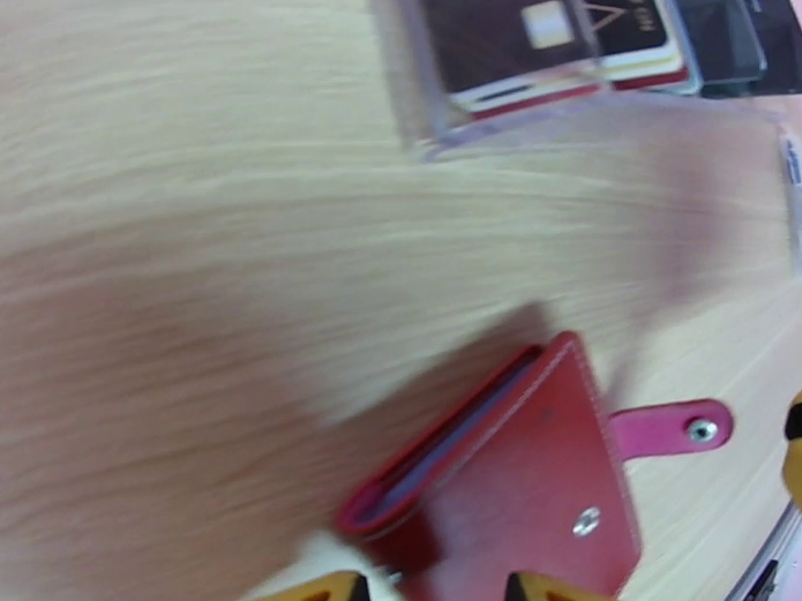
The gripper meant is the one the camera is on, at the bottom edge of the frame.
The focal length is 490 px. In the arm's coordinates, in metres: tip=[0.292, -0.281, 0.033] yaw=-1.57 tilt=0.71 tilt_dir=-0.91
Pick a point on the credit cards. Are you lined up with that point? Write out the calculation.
Credit cards: at (542, 32)
Spot straight below the gripper: (408, 565)
Offset right in the picture ≈ 0.020 m
Offset up in the picture ≈ 0.119 m
Picture right, in the arm's axes = (cos(yaw), sin(yaw)) = (cos(-1.57), sin(-1.57)) = (0.001, -1.000)
Picture up, in the arm's axes = (-sin(yaw), cos(yaw)) = (1.000, 0.001)
Move = offset right * picture right + offset up * picture up = 0.020 * (0.001, -1.000) + 0.119 * (1.000, 0.001) = (0.119, -0.020) m
New position = tip + move = (0.292, -0.281) + (0.119, -0.020) = (0.411, -0.301) m
Length of the move = sqrt(0.119^2 + (-0.020)^2) = 0.121 m
Lined up (within 0.02 m)? 0.121 >= 0.02, so no
